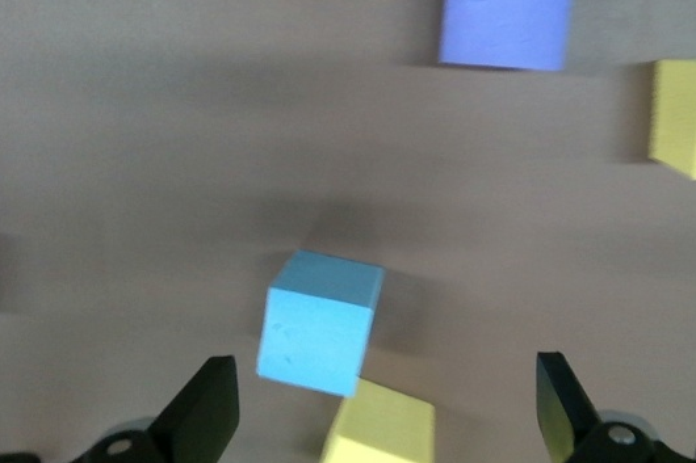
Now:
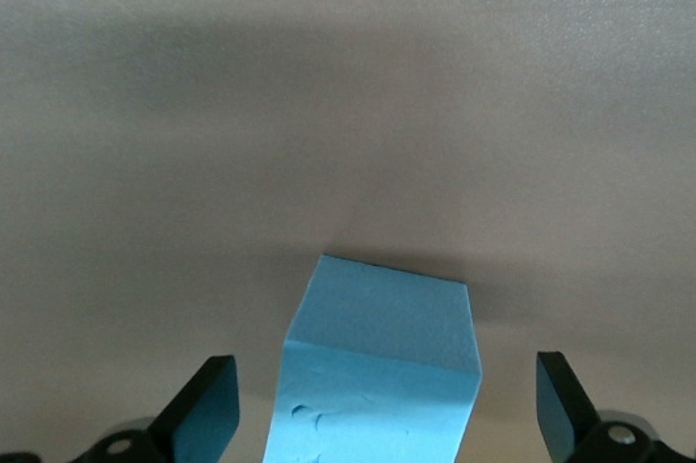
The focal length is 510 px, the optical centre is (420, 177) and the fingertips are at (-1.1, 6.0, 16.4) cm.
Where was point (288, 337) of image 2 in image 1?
[272, 287]
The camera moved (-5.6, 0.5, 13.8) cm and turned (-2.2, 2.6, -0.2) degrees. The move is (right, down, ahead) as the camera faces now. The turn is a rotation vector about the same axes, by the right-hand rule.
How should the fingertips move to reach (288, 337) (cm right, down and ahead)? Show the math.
In image 1: (272, 287)
Lens distortion: small
Without the rotation = (272, 287) rotated by (2.2, -2.6, 0.2) degrees = (247, 268)
Shift in y = 268 − 337 = -69 px
Pixels from centre = 268 − 177 = 91 px
Depth = (focal length × move down − pixels from centre × move ahead) / shift = (510 × 0.5 − 91 × 13.8) / (-69) = (255 − 1255.8) / (-69) = -1000.8 / (-69) = 14.5 cm
Right of the camera = (x − centre x) × depth / focal length = (288 − 420) × 14.5 / 510 = -3.8 cm
Down from the camera = (y − centre y) × depth / focal length = (337 − 177) × 14.5 / 510 = 4.5 cm
Offset = (right, down, depth) − fingertips = (-3.8, 4.5, 14.5) − (-1.1, 6.0, 16.4) = (-2.7, -1.5, -1.9) cm
Would the fingertips close on that exact spot? maybe
